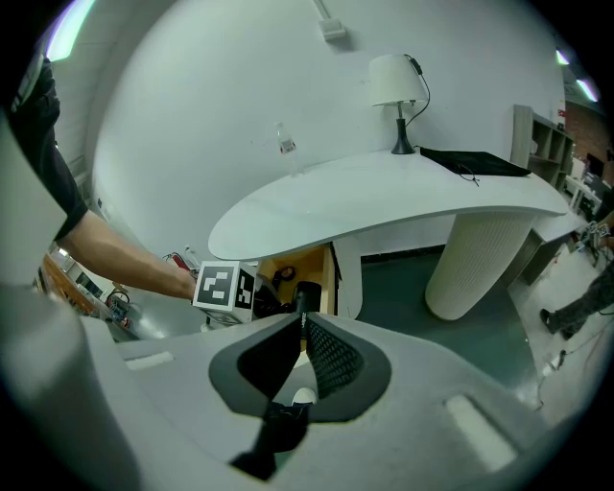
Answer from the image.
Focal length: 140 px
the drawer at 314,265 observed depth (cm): 49
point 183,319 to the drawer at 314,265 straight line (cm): 158
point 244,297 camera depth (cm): 19
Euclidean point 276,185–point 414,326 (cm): 101
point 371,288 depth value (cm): 91
